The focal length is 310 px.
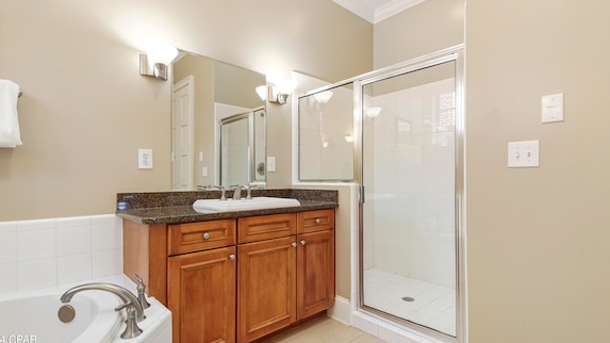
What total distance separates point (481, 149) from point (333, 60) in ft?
6.21

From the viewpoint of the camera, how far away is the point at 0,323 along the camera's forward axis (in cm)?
138

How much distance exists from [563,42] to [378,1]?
88.9 inches

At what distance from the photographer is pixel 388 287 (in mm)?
2568

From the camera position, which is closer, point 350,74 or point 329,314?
point 329,314

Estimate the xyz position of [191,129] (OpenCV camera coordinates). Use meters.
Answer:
(-0.77, -0.29, 2.09)

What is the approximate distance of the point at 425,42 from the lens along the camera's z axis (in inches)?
118

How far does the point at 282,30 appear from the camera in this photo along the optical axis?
8.61 feet

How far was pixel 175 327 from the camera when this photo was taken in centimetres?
151

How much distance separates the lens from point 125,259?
1.77 meters

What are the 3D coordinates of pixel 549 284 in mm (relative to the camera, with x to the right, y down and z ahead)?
(1105, 511, 1369)

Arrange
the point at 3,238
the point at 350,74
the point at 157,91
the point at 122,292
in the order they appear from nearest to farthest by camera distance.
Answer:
1. the point at 122,292
2. the point at 3,238
3. the point at 157,91
4. the point at 350,74

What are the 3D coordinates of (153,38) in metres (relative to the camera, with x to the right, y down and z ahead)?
(-0.95, -0.83, 1.94)

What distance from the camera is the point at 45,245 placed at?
1.59 metres

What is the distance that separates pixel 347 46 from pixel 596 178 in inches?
96.9

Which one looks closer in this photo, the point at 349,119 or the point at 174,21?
the point at 174,21

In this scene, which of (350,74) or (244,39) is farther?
(350,74)

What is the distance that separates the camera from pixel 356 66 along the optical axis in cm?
326

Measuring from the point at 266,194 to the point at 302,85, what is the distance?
1031 mm

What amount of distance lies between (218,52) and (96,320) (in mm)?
1790

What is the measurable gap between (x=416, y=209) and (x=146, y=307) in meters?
2.21

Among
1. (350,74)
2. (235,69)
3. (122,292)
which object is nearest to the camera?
(122,292)

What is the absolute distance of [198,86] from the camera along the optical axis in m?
2.13
